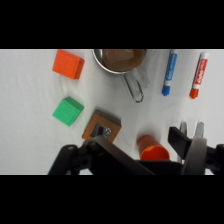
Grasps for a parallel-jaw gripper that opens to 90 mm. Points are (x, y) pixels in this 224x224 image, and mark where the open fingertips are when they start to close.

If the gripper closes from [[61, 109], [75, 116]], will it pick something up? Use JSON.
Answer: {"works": false, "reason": "too_narrow"}

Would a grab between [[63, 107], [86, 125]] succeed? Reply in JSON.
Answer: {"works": false, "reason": "finger_hits_object"}

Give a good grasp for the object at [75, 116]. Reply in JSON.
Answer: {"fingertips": [[58, 102], [81, 118]]}

